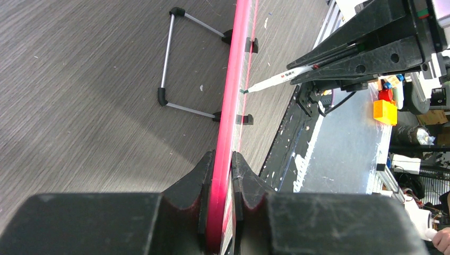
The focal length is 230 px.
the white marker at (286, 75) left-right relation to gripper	Right.
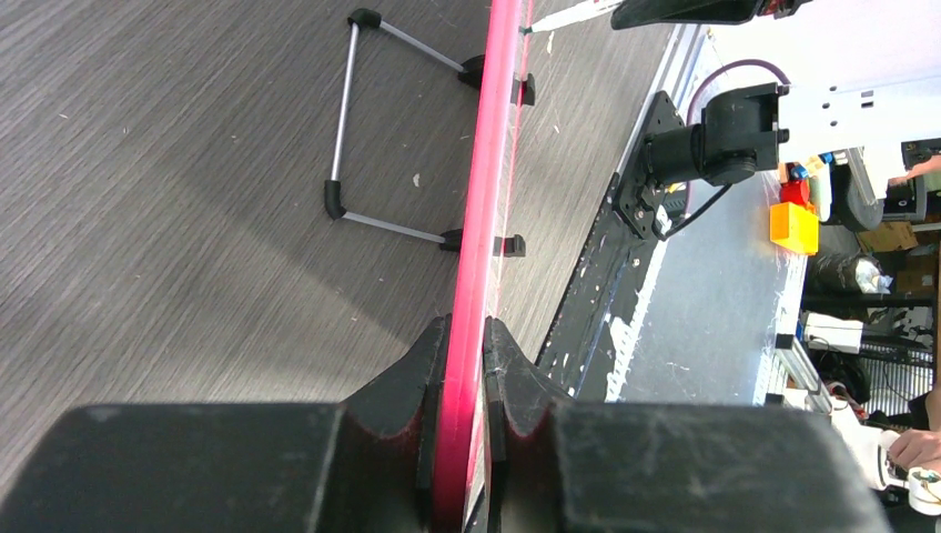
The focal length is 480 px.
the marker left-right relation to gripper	Right.
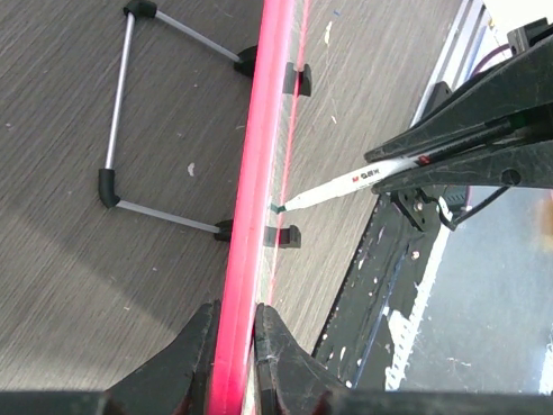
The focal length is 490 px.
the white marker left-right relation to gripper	Right.
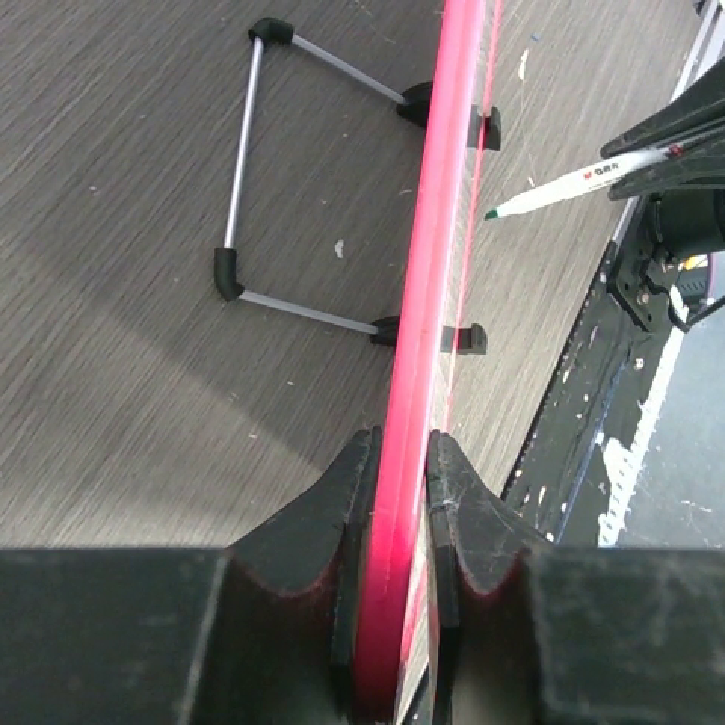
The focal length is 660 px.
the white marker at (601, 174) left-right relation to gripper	Right.
